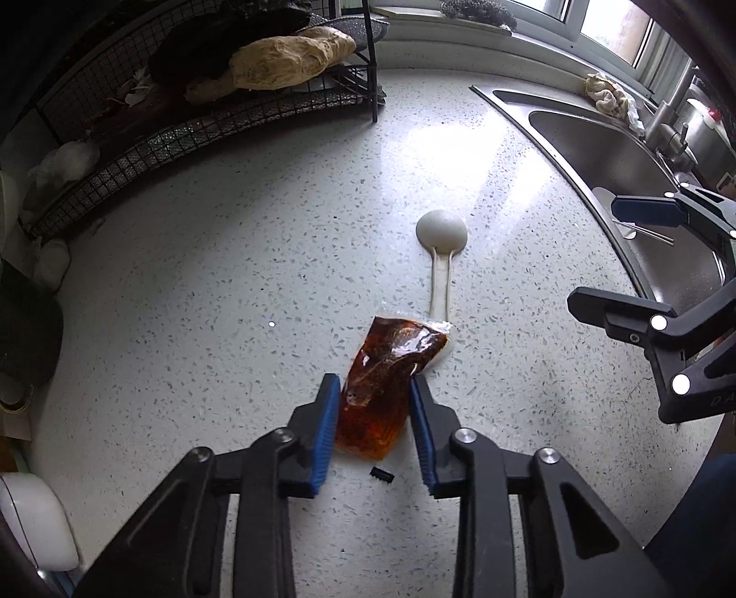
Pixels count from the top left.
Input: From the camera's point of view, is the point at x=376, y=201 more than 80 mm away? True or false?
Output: True.
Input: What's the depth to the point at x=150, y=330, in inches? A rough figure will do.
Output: 5 in.
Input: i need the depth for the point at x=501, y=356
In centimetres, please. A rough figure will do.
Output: 13 cm.
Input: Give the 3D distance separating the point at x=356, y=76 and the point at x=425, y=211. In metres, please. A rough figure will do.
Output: 0.14 m.
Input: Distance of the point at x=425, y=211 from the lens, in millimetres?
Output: 162 mm.
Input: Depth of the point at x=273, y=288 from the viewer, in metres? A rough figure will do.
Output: 0.14 m.
